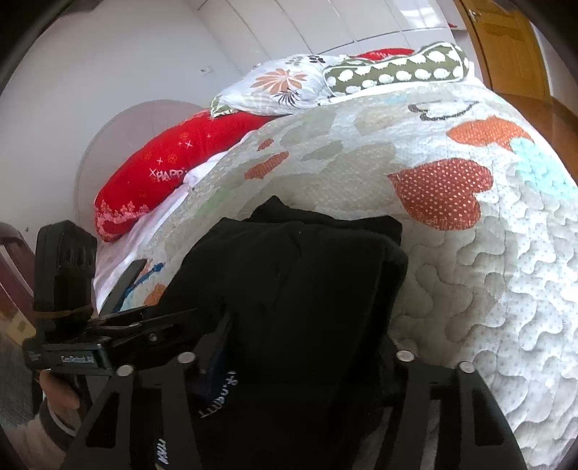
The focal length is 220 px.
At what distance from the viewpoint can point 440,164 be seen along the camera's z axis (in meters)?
0.15

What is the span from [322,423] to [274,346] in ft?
0.14

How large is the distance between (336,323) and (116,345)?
11.3 cm

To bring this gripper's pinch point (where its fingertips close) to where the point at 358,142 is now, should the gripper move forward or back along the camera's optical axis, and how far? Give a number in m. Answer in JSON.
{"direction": "forward", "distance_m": 0.113}

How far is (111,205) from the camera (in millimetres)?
671

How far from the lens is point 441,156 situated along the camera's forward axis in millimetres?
150

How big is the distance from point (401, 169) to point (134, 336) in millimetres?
232

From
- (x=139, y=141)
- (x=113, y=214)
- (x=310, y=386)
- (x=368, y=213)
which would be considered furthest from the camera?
(x=139, y=141)

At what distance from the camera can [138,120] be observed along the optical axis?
1.10 m

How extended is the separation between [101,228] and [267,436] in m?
1.06

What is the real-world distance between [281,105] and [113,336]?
65.6cm

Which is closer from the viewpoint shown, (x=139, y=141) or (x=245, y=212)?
(x=245, y=212)

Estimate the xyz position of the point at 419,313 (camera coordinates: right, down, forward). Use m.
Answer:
(0.065, 0.030, 0.097)

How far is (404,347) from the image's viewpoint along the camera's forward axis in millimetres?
91

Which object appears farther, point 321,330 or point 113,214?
point 113,214

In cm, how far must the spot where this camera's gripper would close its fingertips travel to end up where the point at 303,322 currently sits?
2.9

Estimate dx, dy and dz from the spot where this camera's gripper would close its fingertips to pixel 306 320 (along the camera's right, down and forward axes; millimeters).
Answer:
(6, -6, -29)

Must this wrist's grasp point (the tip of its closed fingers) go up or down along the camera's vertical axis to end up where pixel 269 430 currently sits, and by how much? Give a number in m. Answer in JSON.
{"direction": "down", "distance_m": 0.035}

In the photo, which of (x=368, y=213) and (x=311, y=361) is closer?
(x=311, y=361)

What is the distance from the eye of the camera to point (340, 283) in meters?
0.10

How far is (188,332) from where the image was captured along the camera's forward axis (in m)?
0.12

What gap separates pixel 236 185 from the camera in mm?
352

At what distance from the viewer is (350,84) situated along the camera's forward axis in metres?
0.43

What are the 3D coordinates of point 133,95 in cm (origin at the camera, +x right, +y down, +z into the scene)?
(-116.3, -118.0, 101.9)

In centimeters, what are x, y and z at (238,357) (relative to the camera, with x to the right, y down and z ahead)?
(-2.6, 5.2, 10.2)

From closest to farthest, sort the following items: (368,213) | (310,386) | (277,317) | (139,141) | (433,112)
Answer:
(310,386) < (277,317) < (368,213) < (433,112) < (139,141)

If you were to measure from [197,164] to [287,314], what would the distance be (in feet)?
2.43
